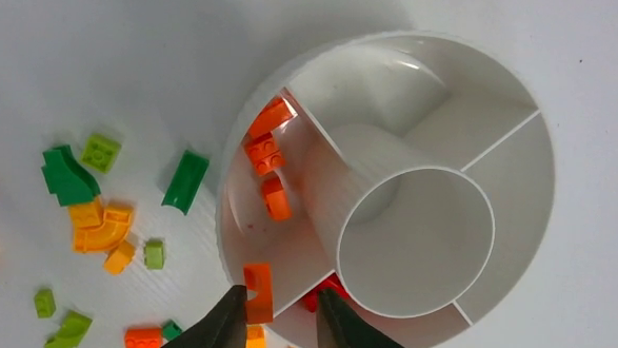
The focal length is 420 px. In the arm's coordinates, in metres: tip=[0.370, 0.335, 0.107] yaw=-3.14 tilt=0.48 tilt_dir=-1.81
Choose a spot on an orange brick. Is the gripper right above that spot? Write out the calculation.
Orange brick: at (261, 291)
Going straight down, the gripper lands at: (263, 217)
Gap right in the image ≈ -0.007 m
Gap up in the image ≈ 0.003 m
Image right, in the arm's axes = (cos(yaw), sin(yaw)) = (cos(-3.14), sin(-3.14)) = (-1.000, -0.002)
Image up, in the arm's axes = (-sin(yaw), cos(yaw)) = (0.002, -1.000)
Move = gap right × image right + gap up × image up = -0.007 × (-1.000, -0.002) + 0.003 × (0.002, -1.000) = (0.007, -0.003) m
Goal = tip + move = (0.370, 0.335) + (0.007, -0.003) = (0.377, 0.332) m
Length of the move = √(0.007² + (-0.003)²) = 0.008 m
Lined up (within 0.02 m)? 0.008 < 0.02, so yes
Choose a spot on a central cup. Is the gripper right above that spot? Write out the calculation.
Central cup: at (418, 242)
Going straight down, the gripper lands at: (263, 217)
Gap right in the image ≈ 0.072 m
Gap up in the image ≈ -0.004 m
Image right, in the arm's axes = (cos(yaw), sin(yaw)) = (cos(-3.14), sin(-3.14)) = (-1.000, -0.002)
Image up, in the arm's axes = (-sin(yaw), cos(yaw)) = (0.002, -1.000)
Move = gap right × image right + gap up × image up = 0.072 × (-1.000, -0.002) + (-0.004) × (0.002, -1.000) = (-0.072, 0.004) m
Goal = tip + move = (0.370, 0.335) + (-0.072, 0.004) = (0.298, 0.339) m
Length of the move = √((-0.072)² + 0.004²) = 0.072 m
Lined up (within 0.02 m)? 0.072 ≥ 0.02, so no
